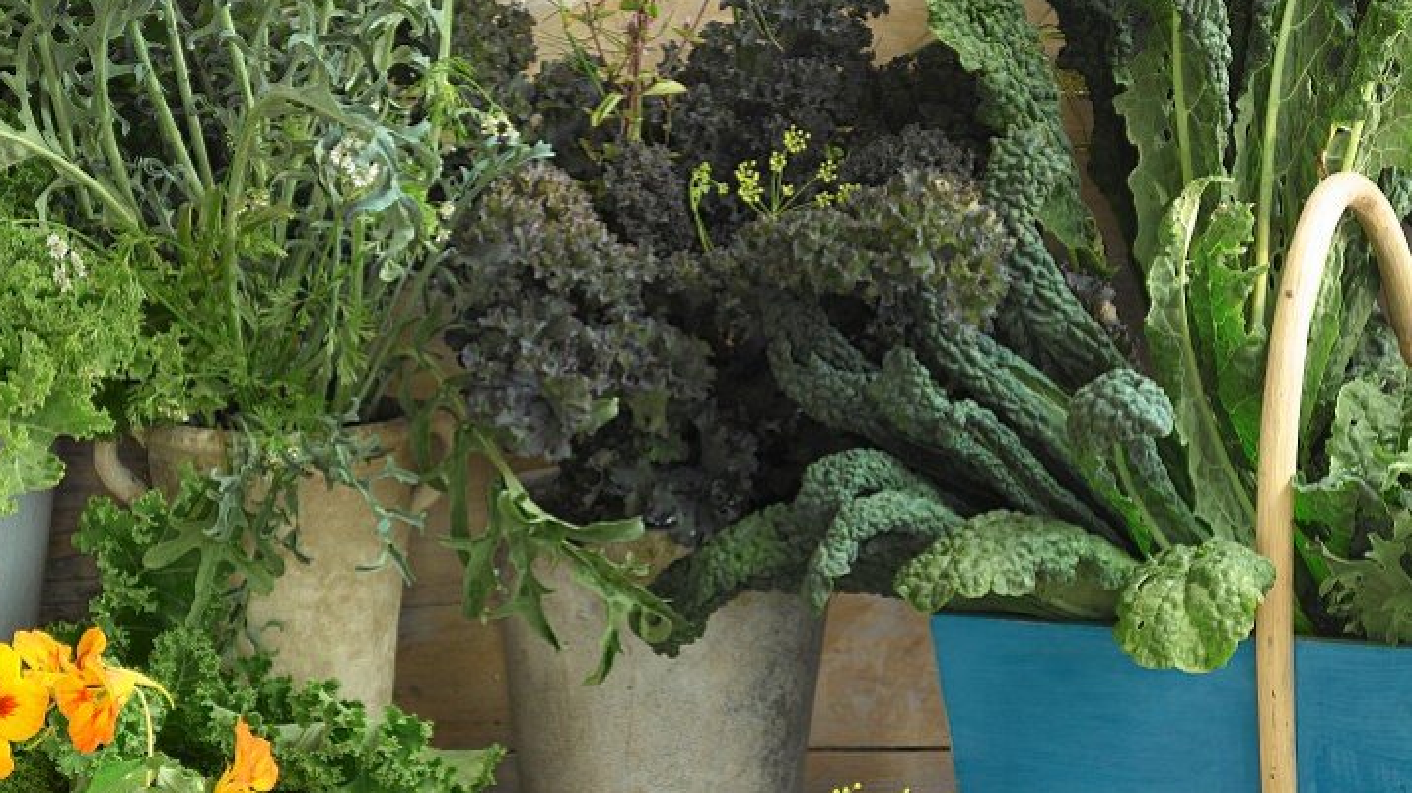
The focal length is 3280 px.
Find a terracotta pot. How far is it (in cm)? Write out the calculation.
Location: (330, 569)
Edge pixels: (172, 427), (399, 648)
Apparent size = sqrt((399 - 172)^2 + (648 - 427)^2) = 317 px
Physical size ≈ 16.3 cm
Depth = focal length * physical size / apparent size = 3280 * 16.3 / 317 = 168.7 cm
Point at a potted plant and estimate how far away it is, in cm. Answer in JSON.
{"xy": [245, 105], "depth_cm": 158.9}
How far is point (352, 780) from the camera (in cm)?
157.7
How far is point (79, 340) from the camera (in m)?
1.595
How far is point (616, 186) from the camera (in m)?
1.669
